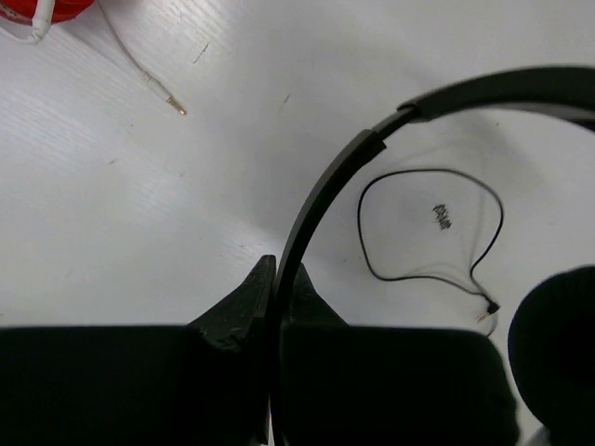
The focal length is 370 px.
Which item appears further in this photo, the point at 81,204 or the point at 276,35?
the point at 81,204

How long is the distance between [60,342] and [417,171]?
30.3 cm

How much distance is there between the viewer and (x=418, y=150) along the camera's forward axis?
0.972 ft

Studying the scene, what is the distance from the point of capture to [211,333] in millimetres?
75

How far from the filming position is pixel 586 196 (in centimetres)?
33.9

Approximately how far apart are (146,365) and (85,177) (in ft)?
0.934

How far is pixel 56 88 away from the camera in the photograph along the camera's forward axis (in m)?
0.242

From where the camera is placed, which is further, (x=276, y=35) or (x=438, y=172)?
(x=438, y=172)

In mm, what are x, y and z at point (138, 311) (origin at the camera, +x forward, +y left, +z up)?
(335, 146, -79)

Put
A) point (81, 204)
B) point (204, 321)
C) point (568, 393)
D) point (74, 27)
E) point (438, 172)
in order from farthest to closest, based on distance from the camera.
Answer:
point (438, 172) → point (81, 204) → point (74, 27) → point (568, 393) → point (204, 321)

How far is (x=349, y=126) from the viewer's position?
280mm

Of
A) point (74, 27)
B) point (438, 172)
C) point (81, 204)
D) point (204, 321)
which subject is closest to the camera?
point (204, 321)

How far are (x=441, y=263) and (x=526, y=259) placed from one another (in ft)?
0.306

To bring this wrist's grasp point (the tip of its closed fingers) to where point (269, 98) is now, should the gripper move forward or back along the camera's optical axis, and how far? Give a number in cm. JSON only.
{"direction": "forward", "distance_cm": 11.3}

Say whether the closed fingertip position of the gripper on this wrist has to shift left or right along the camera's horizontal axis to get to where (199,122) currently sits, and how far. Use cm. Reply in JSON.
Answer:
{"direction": "left", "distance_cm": 6.5}

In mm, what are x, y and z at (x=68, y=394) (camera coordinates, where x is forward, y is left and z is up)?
(30, 19, -14)

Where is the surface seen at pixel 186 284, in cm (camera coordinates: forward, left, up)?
(32.8, 10.0, -5.3)

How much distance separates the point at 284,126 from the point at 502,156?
18.8 cm

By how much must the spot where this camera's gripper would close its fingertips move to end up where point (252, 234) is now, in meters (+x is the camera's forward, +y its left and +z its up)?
(0.163, 0.032, 0.010)

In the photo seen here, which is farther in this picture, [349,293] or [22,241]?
[349,293]

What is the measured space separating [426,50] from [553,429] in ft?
0.781

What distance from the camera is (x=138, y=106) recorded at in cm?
25.3

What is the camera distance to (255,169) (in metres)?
0.286

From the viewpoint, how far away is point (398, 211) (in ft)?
1.052

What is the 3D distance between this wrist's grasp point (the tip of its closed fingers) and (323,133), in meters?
0.159

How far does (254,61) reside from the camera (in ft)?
0.819

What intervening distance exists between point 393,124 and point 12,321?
0.381 meters
